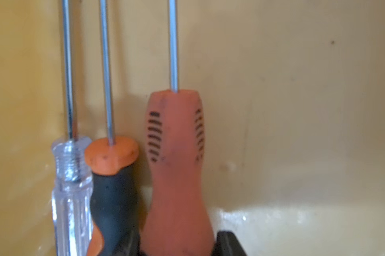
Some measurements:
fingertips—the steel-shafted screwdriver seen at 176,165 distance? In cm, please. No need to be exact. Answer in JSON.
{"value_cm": 4}
